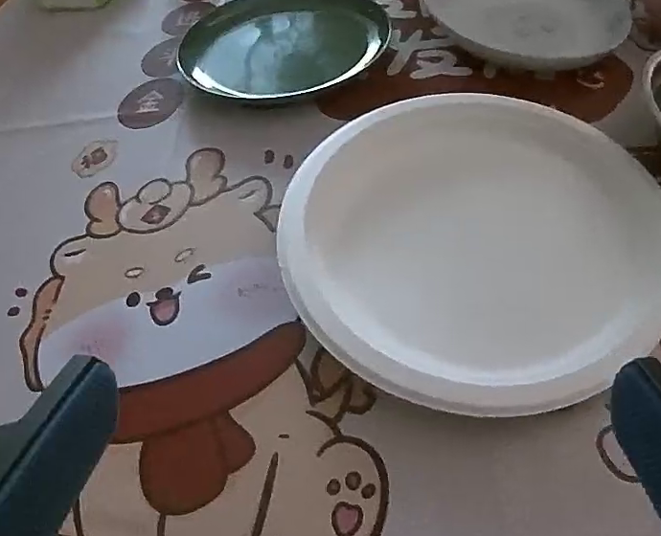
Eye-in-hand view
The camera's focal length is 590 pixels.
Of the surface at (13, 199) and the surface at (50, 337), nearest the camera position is the surface at (50, 337).
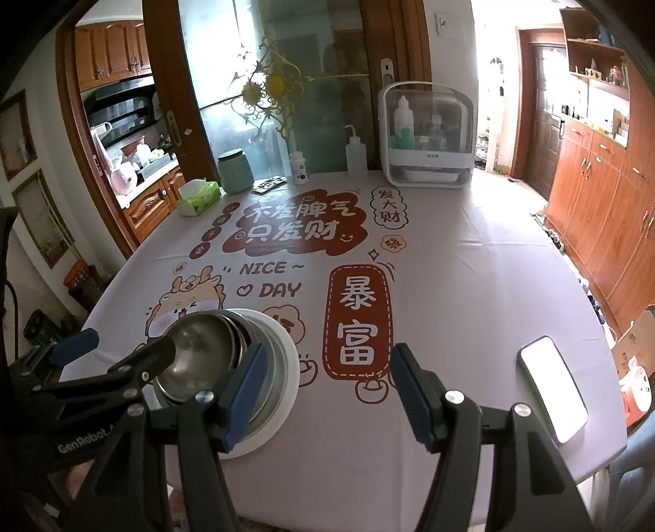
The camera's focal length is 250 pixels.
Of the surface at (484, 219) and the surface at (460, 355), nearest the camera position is the surface at (460, 355).
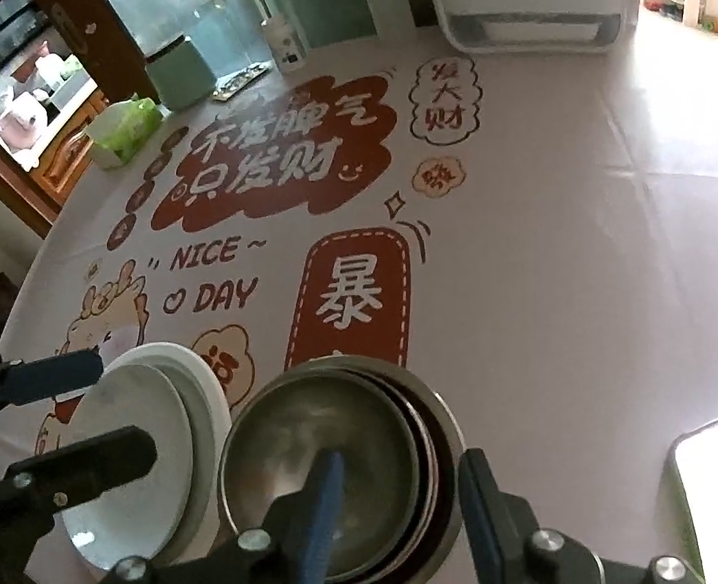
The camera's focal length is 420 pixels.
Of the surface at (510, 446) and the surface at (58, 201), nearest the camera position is the surface at (510, 446).
